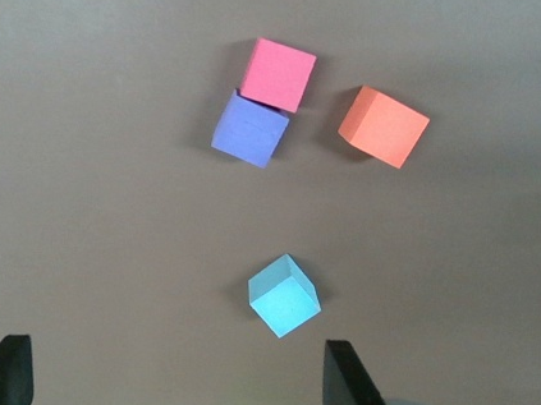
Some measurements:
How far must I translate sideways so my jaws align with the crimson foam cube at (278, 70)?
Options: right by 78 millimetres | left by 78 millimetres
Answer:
right by 78 millimetres
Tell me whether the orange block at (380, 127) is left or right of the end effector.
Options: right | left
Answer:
right
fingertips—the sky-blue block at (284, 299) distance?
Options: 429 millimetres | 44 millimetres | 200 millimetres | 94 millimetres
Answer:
429 millimetres
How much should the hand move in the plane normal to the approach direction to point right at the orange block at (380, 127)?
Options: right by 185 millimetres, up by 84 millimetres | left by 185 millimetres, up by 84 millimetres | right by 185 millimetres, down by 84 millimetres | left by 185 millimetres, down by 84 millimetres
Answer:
right by 185 millimetres, up by 84 millimetres
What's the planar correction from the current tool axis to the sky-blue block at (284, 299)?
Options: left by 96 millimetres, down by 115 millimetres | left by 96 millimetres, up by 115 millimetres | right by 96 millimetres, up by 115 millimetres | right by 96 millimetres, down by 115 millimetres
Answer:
right by 96 millimetres, down by 115 millimetres
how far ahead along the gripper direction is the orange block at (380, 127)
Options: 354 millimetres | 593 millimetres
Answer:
354 millimetres
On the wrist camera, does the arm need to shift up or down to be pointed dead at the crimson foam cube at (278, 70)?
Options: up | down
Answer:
up
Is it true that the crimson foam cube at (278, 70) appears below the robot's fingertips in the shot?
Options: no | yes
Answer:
no
